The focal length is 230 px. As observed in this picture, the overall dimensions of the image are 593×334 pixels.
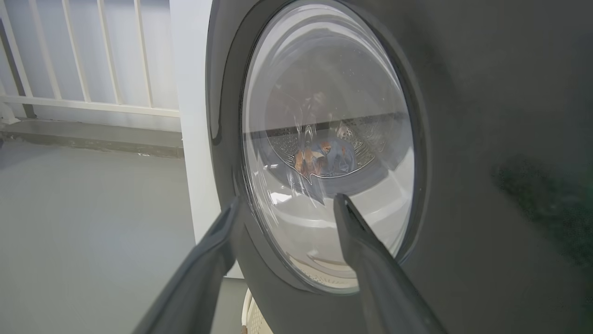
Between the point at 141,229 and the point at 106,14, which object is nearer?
the point at 141,229

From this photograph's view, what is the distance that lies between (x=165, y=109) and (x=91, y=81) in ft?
1.198

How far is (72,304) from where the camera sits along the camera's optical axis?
489 mm

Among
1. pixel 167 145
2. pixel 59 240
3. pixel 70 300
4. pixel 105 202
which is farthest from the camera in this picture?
pixel 167 145

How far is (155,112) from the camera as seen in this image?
110.0cm

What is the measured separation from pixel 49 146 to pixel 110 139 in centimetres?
41.4

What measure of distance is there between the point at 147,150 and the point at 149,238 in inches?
24.29

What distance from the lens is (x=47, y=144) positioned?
1162 mm

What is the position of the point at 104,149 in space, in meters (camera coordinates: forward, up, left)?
(1.171, 0.063, 1.021)

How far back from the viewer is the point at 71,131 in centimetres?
113.6

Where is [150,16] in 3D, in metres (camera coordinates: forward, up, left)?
(0.915, 0.609, 0.607)

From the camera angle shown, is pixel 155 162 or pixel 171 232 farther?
pixel 155 162

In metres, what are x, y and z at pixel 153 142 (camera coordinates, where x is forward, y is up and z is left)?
(1.134, 0.093, 0.720)

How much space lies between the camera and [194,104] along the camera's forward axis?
39.8 cm

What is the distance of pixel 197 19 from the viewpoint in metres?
0.339

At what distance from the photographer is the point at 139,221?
76.1cm

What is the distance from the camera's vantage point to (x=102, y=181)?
3.087ft

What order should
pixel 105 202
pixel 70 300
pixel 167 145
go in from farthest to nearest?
pixel 167 145 → pixel 105 202 → pixel 70 300

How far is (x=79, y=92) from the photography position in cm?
106.4

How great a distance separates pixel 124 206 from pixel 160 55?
660mm

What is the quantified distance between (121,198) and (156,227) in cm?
24.2

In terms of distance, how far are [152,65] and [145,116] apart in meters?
0.309
